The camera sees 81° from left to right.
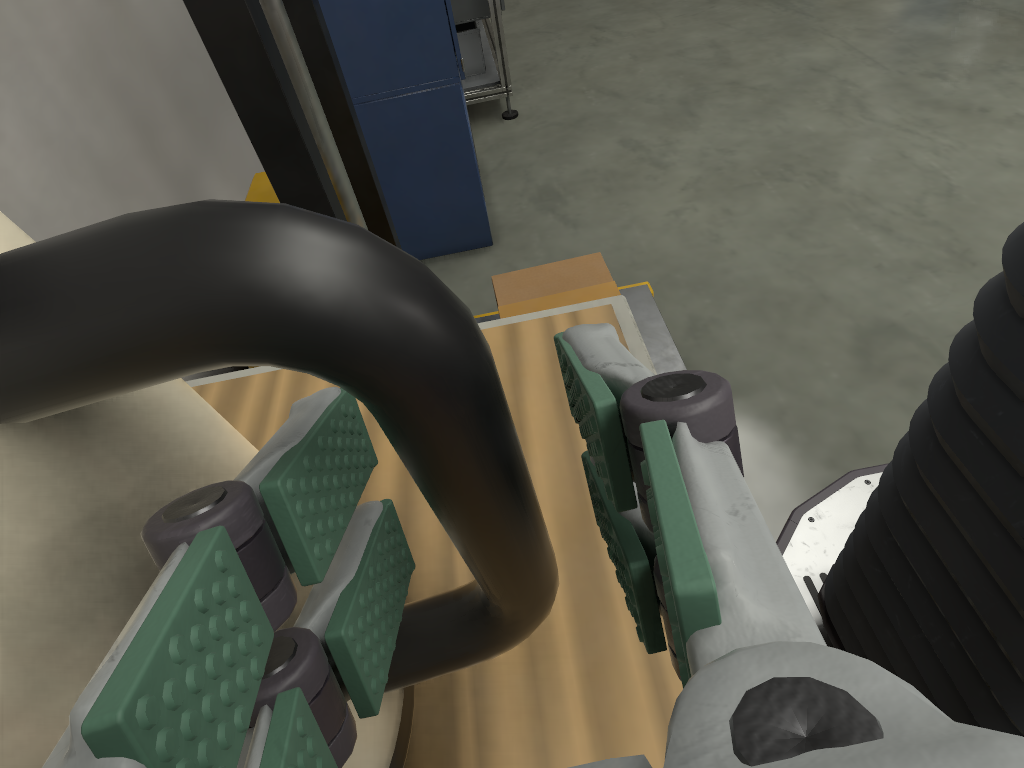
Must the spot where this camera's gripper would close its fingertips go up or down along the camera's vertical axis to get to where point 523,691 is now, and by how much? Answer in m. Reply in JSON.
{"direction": "down", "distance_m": 0.086}

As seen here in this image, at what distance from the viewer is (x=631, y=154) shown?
2.16 meters

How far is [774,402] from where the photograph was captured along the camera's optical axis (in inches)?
52.23

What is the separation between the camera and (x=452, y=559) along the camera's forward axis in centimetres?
25.0

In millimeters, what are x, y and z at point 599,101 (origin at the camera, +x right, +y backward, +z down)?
(365, -2495, -1177)

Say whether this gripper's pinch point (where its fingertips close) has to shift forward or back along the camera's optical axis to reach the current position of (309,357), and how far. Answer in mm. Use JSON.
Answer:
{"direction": "back", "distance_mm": 43}

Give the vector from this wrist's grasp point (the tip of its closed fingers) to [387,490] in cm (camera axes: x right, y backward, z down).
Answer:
(-5.1, -15.2, 2.7)

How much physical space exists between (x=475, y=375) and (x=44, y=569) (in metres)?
0.07

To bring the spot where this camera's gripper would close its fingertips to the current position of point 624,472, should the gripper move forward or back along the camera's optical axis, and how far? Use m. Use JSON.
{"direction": "back", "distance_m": 0.032}

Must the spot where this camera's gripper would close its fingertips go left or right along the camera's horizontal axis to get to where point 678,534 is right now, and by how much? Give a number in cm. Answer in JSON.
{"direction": "right", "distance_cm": 2.3}

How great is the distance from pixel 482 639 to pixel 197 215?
0.14m

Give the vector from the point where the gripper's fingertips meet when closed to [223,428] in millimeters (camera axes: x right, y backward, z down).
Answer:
(-67, -26, -11)

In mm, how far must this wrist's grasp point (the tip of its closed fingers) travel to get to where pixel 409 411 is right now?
38

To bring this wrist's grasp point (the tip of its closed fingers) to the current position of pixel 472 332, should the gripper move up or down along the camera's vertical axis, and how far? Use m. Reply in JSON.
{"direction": "up", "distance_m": 0.031}

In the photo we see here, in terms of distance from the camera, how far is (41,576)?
3.61 inches

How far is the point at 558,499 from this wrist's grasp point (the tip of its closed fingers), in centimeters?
14.0

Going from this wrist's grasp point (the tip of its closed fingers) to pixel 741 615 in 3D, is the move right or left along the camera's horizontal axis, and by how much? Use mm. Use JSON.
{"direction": "right", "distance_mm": 26}

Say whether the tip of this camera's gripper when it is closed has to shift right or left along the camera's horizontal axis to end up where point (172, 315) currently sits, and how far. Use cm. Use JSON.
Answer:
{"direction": "left", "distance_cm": 3.7}

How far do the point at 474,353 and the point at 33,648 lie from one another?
8.1 centimetres

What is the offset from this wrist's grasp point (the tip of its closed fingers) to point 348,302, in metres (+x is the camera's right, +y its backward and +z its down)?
(-0.015, 0.046, -0.034)
